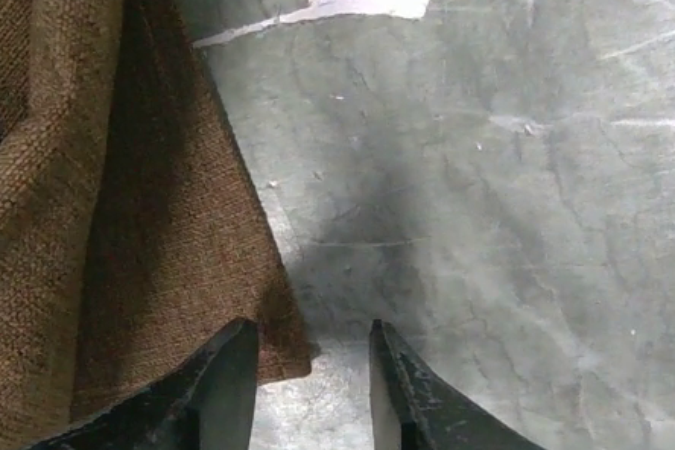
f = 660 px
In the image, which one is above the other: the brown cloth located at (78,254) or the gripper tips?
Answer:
the brown cloth located at (78,254)
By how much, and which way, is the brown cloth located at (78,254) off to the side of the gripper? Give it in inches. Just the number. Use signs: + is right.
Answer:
-1.8
